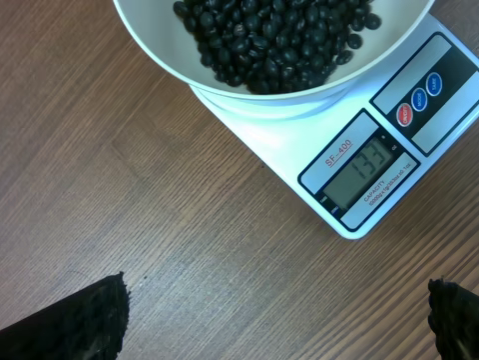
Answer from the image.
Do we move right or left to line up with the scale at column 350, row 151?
right
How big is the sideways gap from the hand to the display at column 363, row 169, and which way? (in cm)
5.3 to the right
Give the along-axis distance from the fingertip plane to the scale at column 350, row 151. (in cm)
13.8
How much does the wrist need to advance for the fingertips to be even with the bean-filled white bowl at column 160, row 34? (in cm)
12.5
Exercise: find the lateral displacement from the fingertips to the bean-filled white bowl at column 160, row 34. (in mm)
70 to the left
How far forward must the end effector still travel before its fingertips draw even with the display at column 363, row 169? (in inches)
5.2
